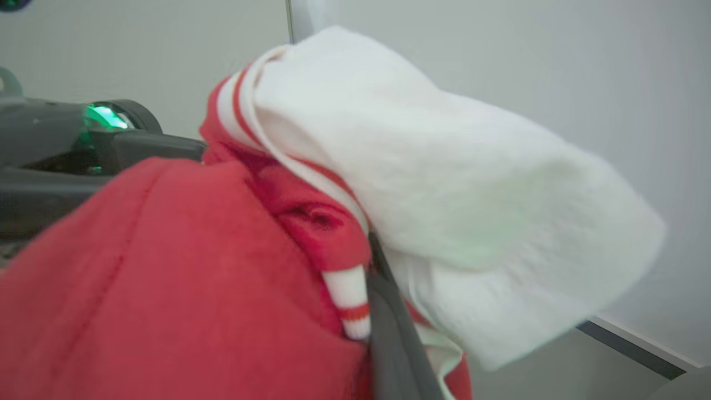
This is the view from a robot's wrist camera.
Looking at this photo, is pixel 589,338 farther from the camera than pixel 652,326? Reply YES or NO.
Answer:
YES.
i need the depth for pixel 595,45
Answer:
Around 43.4 centimeters.
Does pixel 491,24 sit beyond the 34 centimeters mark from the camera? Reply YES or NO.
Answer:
YES.
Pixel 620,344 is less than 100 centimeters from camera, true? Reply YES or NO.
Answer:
YES.
